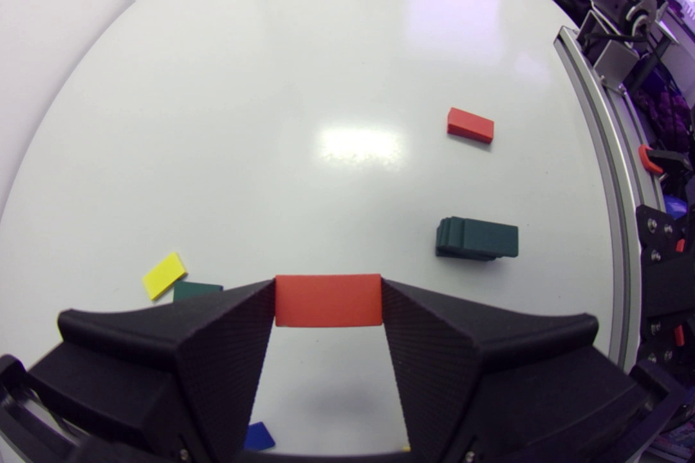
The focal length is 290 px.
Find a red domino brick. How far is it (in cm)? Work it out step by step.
Location: (329, 300)
Opposite edges: (327, 274), (328, 327)
Span in pixels = √((328 − 327)² + (327 − 274)²) = 53 px
Real span ≈ 2.7 cm
Depth = focal length × real span / span in pixels = 290 × 2.7 / 53 = 14.8 cm
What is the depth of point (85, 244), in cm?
23.1
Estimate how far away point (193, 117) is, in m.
0.269
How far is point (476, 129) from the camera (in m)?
0.218
